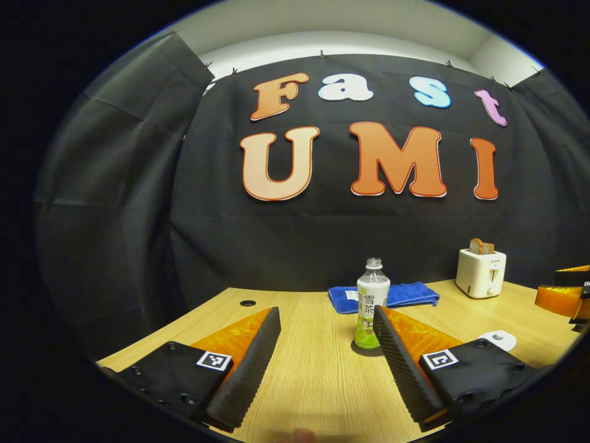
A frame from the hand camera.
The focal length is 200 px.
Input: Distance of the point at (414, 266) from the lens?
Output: 581 millimeters.
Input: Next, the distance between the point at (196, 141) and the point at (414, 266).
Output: 1066 millimeters.
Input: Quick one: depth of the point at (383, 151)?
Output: 573 millimeters.
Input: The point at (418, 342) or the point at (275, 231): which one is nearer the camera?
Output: The point at (418, 342).
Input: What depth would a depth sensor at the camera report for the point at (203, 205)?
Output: 698 millimeters.
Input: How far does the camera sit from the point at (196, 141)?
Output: 741 millimeters.
